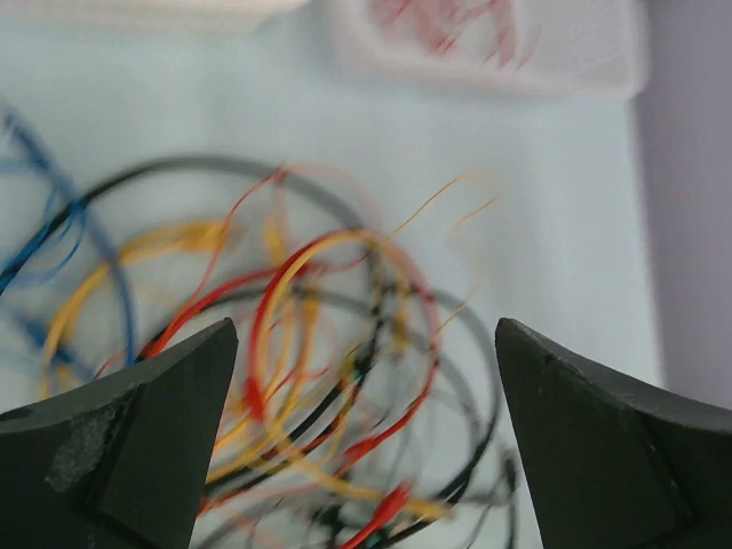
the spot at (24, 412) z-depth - 78 mm
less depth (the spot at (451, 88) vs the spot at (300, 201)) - The spot at (300, 201)
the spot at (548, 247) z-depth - 532 mm
